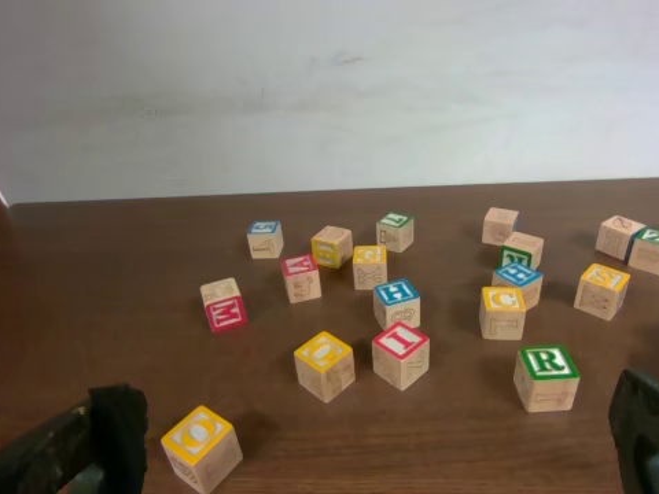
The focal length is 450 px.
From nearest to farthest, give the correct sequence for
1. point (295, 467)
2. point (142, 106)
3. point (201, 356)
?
point (295, 467), point (201, 356), point (142, 106)

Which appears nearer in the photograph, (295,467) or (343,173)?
(295,467)

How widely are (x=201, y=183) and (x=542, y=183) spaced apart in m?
0.490

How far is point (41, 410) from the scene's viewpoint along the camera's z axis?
0.341 m

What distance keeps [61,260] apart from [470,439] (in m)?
0.497

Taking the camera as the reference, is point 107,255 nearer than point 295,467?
No

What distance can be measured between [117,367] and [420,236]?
325 mm

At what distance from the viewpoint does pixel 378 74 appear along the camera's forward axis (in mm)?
559

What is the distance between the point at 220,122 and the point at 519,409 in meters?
0.509

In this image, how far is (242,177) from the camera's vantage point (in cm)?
65.6

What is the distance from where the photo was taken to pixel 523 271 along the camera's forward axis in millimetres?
371

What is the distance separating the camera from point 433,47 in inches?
21.03

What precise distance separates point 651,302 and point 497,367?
16.4 cm

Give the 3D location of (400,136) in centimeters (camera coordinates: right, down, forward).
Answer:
(9.6, -14.9, 59.7)

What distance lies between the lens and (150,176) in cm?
67.1

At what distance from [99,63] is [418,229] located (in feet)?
1.510

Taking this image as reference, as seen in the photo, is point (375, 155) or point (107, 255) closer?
point (107, 255)

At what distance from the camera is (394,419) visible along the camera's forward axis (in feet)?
0.965

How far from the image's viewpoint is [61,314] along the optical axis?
1.471 ft

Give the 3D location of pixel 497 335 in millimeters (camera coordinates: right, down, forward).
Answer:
(134, 70, 344)

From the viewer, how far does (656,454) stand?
0.234 feet

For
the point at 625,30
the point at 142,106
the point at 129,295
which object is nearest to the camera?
the point at 129,295

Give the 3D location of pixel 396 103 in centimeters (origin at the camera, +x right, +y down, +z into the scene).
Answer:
(8.7, -18.6, 57.5)
